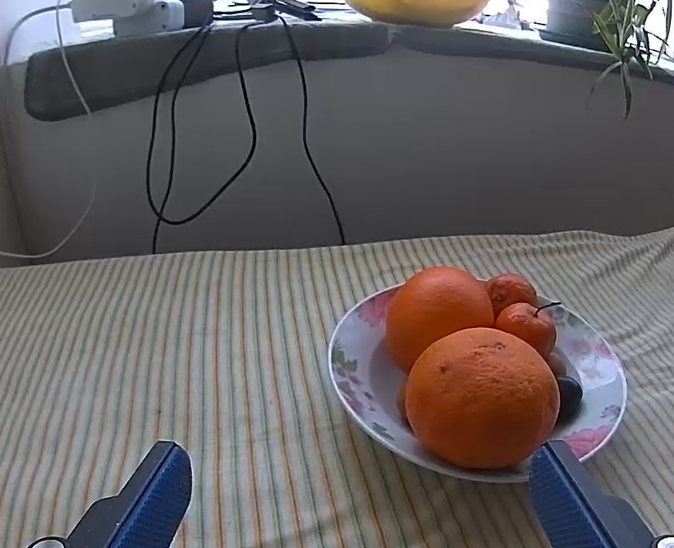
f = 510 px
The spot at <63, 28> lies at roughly 20.7 in from the camera.
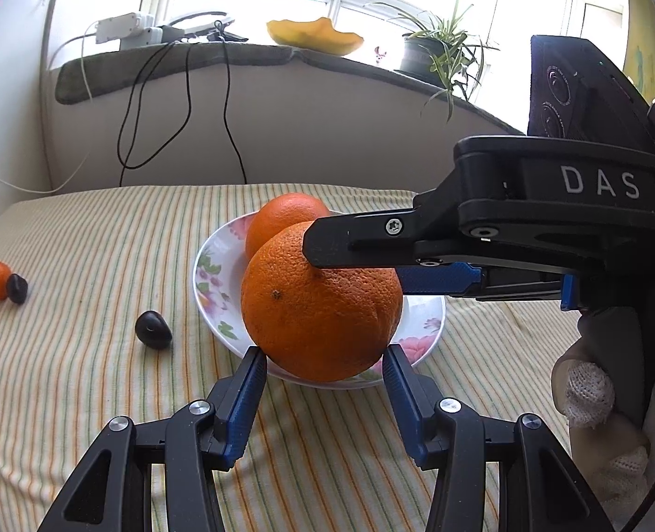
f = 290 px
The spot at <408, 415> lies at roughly 3.0 in from the camera.
